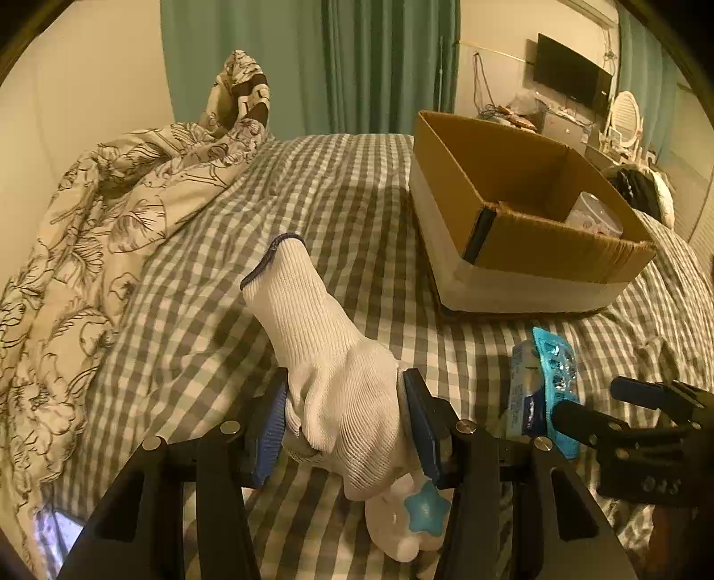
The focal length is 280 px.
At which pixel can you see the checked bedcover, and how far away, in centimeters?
[187, 321], 16.9 centimeters

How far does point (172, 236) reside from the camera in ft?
0.799

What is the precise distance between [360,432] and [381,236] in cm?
19.6

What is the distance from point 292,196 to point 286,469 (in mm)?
285

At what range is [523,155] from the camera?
0.243 m

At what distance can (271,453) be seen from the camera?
7.6 centimetres

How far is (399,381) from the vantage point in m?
0.112

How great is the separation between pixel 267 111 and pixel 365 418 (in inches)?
15.42

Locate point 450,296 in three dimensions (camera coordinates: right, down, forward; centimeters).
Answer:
(7.3, -0.7, 18.2)

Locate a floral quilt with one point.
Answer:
(89, 232)

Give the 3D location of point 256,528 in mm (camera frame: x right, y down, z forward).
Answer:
(-47, 117, 104)

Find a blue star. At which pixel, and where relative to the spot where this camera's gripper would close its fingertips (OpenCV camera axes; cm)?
(427,509), offset (3.8, 5.9, -3.4)

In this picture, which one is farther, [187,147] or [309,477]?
[187,147]

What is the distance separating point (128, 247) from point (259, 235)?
0.138 metres

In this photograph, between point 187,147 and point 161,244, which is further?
point 187,147

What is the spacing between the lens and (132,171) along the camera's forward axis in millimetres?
277

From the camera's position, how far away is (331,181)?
324mm

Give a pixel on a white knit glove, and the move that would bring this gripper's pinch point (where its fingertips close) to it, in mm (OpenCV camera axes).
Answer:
(325, 357), offset (-8, -13, -19)

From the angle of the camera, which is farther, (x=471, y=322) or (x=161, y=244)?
(x=161, y=244)

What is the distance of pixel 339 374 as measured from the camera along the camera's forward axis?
108 mm

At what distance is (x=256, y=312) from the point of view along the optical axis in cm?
13.7
